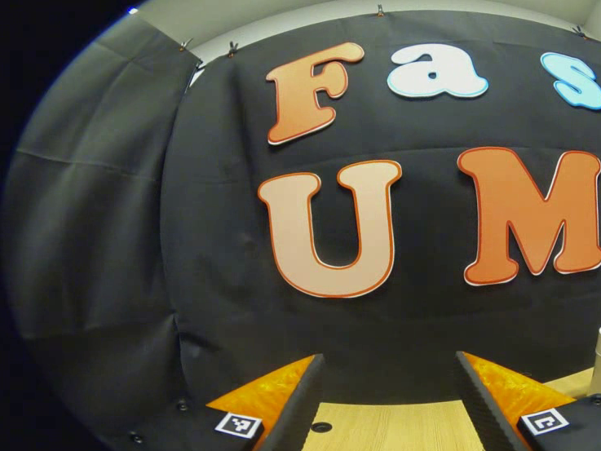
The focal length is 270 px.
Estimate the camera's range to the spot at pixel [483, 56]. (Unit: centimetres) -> Depth: 33.7 centimetres.
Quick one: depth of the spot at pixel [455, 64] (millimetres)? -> Its depth is about 359 millimetres.
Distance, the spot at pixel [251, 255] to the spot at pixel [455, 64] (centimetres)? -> That's roughly 61.2 centimetres.
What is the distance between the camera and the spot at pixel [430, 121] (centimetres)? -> Roughly 38.0 centimetres from the viewpoint.
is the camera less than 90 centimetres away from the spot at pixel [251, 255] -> Yes.
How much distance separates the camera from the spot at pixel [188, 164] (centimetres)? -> Roughly 52.0 centimetres from the viewpoint.
